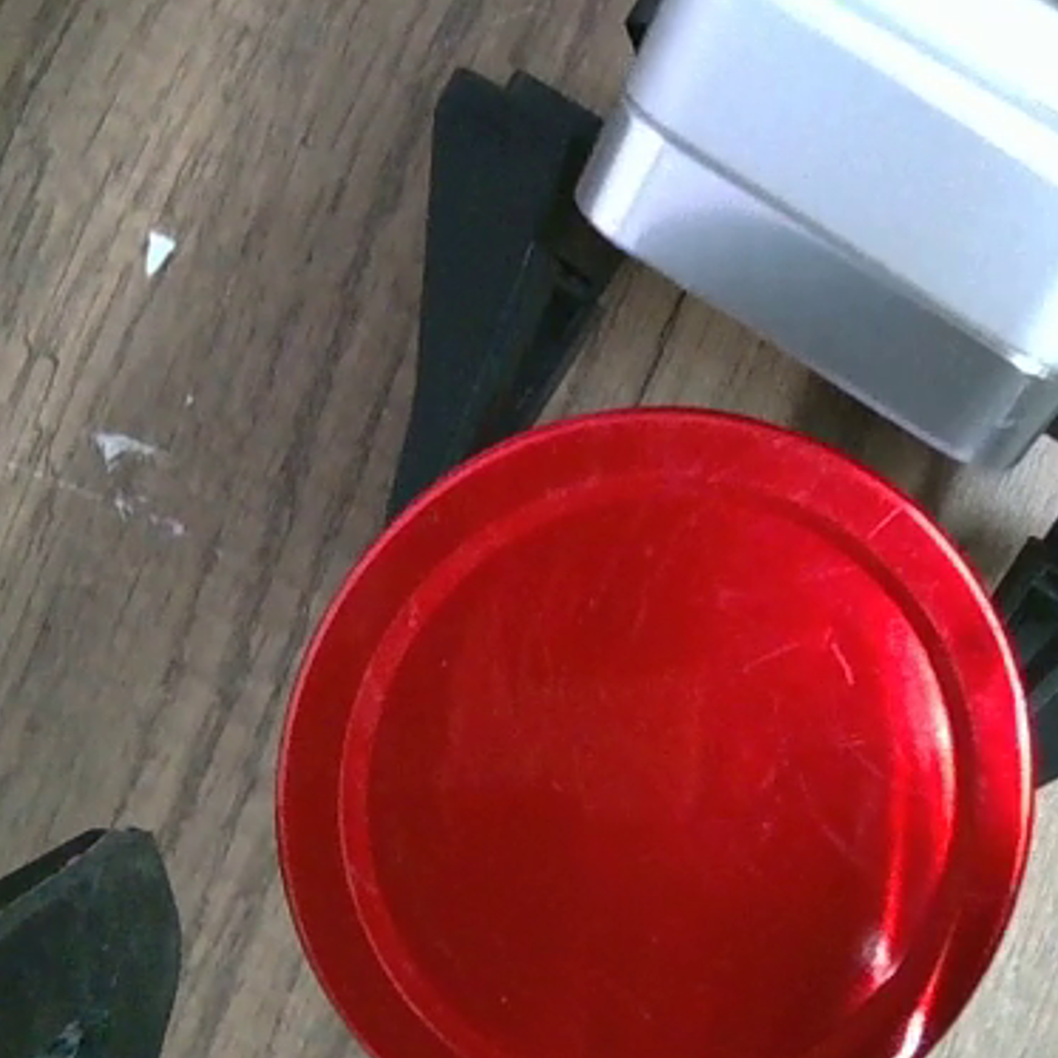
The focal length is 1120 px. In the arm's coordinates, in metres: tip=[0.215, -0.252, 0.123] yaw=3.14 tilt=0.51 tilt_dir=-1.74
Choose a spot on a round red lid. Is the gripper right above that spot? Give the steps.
Round red lid: pixel (659, 775)
Going straight down, the gripper lands at: (682, 891)
Offset right in the picture ~ -0.002 m
Offset up in the picture ~ 0.010 m
Picture right, in the arm's axes = (cos(yaw), sin(yaw)) = (cos(3.14), sin(3.14)) = (-1.000, 0.002)
Picture up, in the arm's axes = (-sin(yaw), cos(yaw)) = (-0.002, -1.000)
Move = offset right * picture right + offset up * picture up = -0.002 * (-1.000, 0.002) + 0.010 * (-0.002, -1.000) = (0.002, -0.010) m
Goal = tip + move = (0.215, -0.252) + (0.002, -0.010) = (0.217, -0.262) m
Distance to move = sqrt(0.002**2 + (-0.010)**2) = 0.010 m
Lined up (within 0.02 m)? 0.010 < 0.02, so yes
